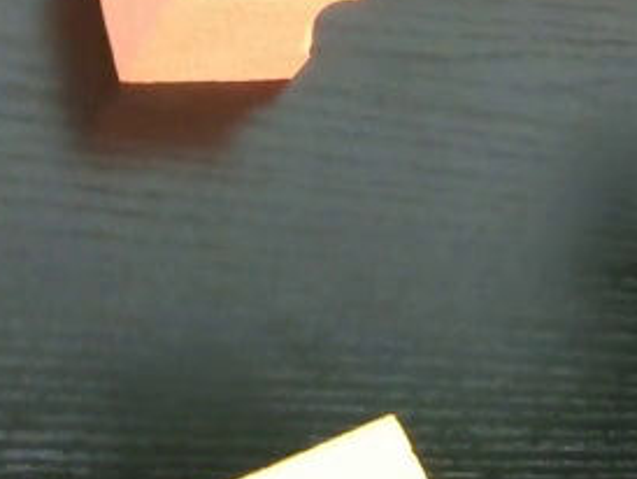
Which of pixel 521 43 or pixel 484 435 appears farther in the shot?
pixel 521 43

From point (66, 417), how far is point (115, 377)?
0.038 feet

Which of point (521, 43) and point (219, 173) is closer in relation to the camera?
point (219, 173)

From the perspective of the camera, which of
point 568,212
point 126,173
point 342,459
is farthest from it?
point 568,212

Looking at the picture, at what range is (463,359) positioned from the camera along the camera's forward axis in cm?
28.5

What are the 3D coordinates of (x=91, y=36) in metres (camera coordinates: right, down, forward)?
(-0.043, -0.039, 0.279)

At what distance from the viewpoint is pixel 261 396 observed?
26.4cm

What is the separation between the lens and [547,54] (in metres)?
0.33

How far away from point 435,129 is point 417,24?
0.99 inches

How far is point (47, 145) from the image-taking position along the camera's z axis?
26.7 centimetres

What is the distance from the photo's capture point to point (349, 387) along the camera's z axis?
10.72 inches

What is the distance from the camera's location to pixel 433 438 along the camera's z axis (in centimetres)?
27.5

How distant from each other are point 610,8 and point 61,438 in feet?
0.57

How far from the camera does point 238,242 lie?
0.901 ft

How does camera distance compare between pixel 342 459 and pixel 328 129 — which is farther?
pixel 328 129

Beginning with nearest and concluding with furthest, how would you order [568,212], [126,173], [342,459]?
[342,459]
[126,173]
[568,212]

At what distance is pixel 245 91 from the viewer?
0.29 metres

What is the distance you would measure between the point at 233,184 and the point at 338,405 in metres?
0.05

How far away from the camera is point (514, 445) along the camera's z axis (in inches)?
11.10

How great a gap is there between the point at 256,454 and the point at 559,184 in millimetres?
99

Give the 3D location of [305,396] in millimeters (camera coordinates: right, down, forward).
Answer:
(-3, 30, 268)

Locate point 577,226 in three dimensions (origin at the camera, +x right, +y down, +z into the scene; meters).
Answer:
(0.058, -0.003, 0.310)

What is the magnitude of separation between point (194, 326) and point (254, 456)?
0.03 m
